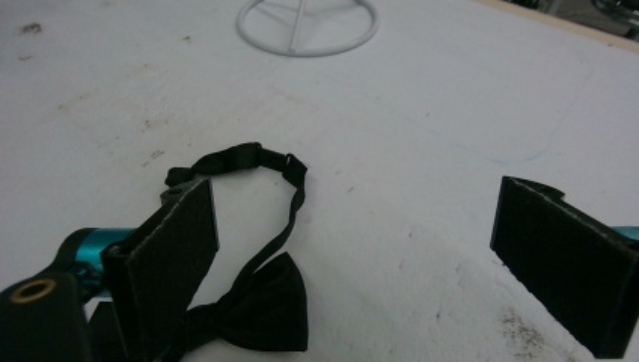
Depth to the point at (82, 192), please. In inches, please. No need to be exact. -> 8 in.
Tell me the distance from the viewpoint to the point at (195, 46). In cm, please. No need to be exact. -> The camera is 29 cm from the point at (195, 46).
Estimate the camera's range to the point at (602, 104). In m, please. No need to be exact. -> I'd estimate 0.24 m.
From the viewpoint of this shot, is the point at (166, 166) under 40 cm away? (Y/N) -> Y.
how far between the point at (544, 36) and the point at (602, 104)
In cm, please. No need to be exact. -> Straight line: 10 cm.
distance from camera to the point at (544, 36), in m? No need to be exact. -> 0.30 m, roughly.
